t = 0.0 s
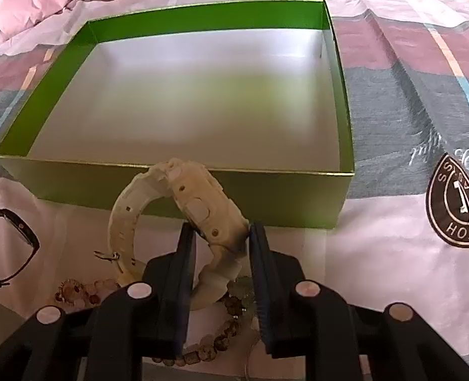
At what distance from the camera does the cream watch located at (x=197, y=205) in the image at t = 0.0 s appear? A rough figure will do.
11 centimetres
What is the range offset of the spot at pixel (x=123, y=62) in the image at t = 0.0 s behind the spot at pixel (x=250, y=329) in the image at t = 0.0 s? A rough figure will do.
16 centimetres
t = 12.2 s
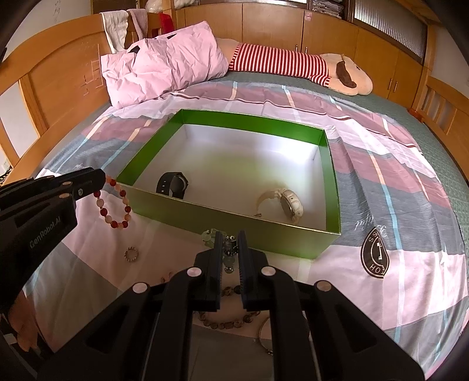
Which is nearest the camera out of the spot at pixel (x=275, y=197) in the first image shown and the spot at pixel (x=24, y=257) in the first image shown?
The spot at pixel (x=275, y=197) in the first image shown
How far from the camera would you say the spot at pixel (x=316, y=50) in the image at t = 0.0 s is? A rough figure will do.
30 centimetres
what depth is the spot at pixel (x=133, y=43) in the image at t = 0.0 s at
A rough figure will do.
32 centimetres
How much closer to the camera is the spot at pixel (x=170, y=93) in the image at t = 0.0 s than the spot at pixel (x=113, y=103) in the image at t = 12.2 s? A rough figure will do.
19 centimetres
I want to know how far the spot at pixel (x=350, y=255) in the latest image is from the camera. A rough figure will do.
20 centimetres
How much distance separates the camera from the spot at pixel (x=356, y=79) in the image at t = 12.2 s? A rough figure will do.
64 centimetres
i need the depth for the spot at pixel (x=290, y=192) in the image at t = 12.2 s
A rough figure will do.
22 centimetres
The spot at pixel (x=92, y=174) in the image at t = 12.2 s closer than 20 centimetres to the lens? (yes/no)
Yes
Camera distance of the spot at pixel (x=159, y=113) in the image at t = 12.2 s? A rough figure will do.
46 centimetres
